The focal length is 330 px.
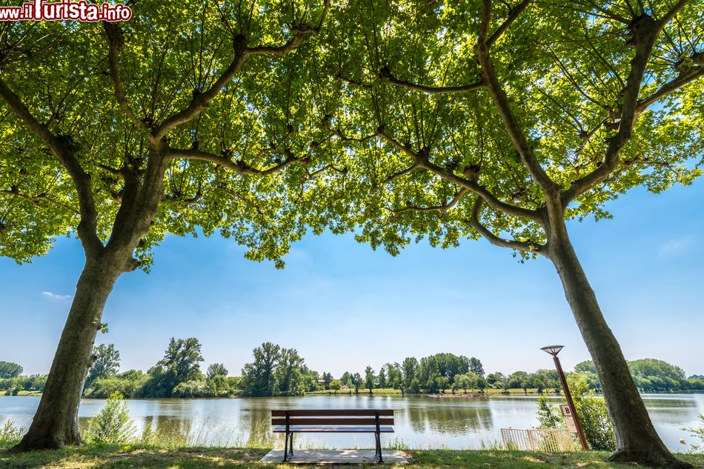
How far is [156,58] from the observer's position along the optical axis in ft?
28.8

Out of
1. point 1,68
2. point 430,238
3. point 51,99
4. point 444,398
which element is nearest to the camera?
point 1,68

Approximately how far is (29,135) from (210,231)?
5940 mm

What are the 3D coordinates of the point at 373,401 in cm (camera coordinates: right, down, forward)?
(398, 3167, 6184)

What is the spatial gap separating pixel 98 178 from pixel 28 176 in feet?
11.2

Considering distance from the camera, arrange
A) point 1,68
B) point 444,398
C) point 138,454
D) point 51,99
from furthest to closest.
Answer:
point 444,398 → point 51,99 → point 1,68 → point 138,454

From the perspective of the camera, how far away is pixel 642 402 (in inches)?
254

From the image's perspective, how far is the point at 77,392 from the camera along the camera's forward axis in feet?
21.5

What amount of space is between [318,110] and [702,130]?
485 inches

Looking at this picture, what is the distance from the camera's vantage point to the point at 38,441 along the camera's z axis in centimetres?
586

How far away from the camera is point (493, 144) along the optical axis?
419 inches

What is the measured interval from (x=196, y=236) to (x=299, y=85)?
7.77 meters

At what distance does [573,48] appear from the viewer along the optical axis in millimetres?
8195

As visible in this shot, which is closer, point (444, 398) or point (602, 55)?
point (602, 55)

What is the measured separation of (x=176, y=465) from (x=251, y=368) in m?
78.4

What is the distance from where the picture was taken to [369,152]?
41.0ft

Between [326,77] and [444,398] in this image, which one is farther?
[444,398]

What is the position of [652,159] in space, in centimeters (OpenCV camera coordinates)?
(1004, -252, 1093)

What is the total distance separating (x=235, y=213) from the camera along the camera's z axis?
13376mm

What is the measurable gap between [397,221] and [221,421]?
25669mm

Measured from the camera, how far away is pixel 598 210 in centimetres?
1282

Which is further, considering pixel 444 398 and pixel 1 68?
pixel 444 398

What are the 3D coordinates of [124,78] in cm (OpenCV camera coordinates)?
(-609, -418, 865)
